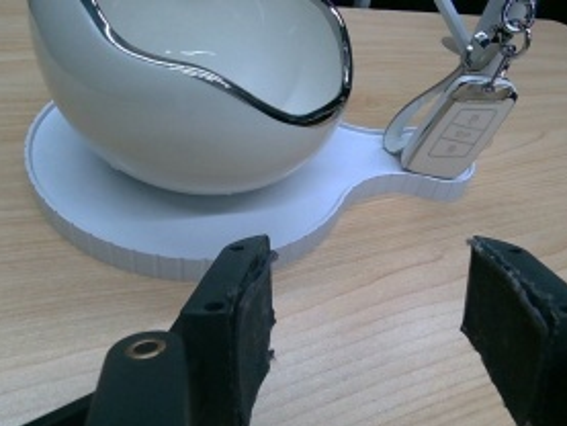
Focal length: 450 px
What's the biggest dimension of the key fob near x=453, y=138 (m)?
~0.065 m
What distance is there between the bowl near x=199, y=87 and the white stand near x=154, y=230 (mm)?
~77 mm
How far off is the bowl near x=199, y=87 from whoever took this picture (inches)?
~6.0 in
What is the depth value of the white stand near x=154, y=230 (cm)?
~20.2 cm
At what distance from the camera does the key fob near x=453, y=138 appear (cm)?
~24.9 cm
